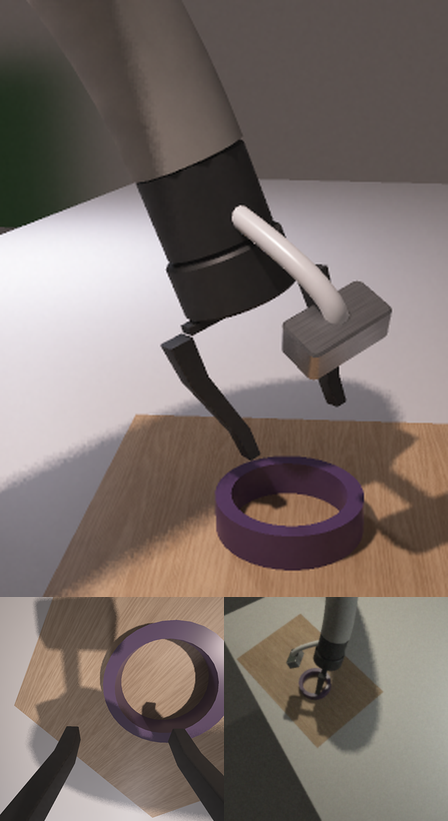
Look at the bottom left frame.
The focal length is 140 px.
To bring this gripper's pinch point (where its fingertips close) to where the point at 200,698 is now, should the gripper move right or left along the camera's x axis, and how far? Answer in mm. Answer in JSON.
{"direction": "right", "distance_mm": 70}

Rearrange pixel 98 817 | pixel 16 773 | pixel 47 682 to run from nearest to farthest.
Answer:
pixel 47 682
pixel 98 817
pixel 16 773

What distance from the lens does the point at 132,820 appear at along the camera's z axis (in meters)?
0.239

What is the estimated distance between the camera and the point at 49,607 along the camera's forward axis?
13.5 centimetres

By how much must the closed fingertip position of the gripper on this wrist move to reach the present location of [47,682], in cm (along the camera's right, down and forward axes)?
(-8.6, -5.0, 6.9)

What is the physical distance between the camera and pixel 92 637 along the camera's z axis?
0.135 meters

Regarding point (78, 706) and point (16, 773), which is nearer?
point (78, 706)

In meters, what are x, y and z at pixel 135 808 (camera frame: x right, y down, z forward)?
(0.037, 0.155, 0.224)

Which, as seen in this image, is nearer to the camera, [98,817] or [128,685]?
[128,685]

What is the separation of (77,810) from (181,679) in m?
0.301

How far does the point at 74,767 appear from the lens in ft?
0.741

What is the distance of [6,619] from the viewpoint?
0.153 metres

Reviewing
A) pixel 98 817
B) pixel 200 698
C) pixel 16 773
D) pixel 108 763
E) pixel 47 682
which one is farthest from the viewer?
pixel 16 773

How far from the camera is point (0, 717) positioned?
22.8cm

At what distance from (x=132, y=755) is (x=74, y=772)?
110mm

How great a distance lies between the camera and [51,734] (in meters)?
0.208

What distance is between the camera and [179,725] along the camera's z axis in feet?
0.423

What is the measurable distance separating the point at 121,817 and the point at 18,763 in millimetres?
210

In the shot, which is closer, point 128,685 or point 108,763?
point 128,685

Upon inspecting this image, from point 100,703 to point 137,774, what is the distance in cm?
10.8

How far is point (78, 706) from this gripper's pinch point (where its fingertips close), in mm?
89

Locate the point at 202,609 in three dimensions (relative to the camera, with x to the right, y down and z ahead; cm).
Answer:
(6.5, -7.2, 10.4)

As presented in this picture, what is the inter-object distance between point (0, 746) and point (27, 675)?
0.569 ft

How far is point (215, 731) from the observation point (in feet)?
0.451

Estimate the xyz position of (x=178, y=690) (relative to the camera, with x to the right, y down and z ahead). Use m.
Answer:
(0.061, -0.017, 0.132)

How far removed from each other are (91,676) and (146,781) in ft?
0.502

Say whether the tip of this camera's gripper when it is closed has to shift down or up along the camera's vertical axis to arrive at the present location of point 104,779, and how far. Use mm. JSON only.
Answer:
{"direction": "down", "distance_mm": 88}
